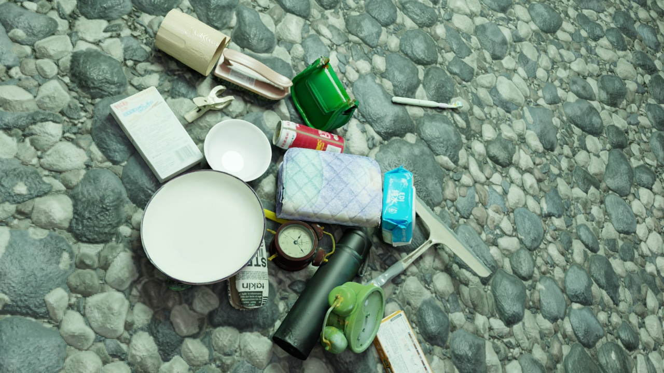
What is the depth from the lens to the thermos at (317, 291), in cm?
84.6
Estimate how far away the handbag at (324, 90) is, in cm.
94.1
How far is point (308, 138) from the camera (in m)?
0.894
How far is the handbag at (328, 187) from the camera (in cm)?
89.1
